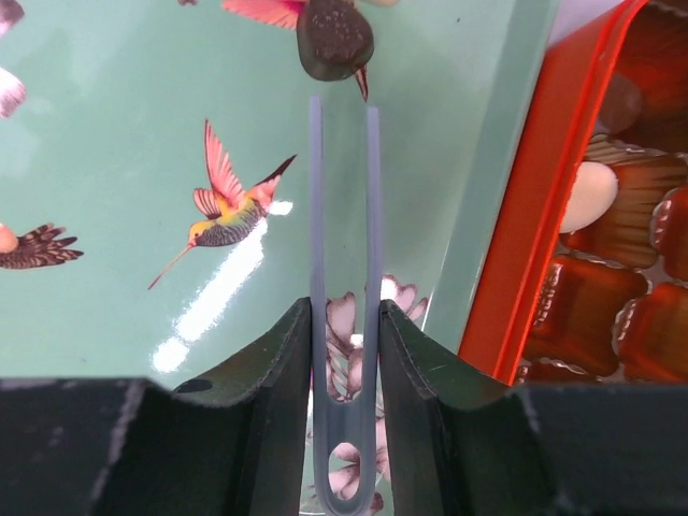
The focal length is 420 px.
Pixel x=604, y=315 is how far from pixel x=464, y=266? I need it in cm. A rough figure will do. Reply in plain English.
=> The vector from pixel x=464, y=266 to pixel x=604, y=315 has a length of 6 cm.
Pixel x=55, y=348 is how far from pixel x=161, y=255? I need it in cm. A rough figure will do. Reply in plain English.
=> The vector from pixel x=161, y=255 to pixel x=55, y=348 has a length of 6 cm.
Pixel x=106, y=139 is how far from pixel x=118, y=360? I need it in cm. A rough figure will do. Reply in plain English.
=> The vector from pixel x=118, y=360 to pixel x=106, y=139 has a length of 10 cm.
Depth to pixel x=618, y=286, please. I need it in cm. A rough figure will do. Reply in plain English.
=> The z-distance from the camera to pixel x=618, y=286 is 16 cm.
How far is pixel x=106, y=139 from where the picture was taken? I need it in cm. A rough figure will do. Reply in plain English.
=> The distance between the lens and pixel x=106, y=139 is 17 cm.
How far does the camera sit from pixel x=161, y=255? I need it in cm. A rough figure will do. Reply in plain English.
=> Pixel x=161, y=255 is at a depth of 18 cm.
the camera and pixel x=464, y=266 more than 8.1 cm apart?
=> Yep.
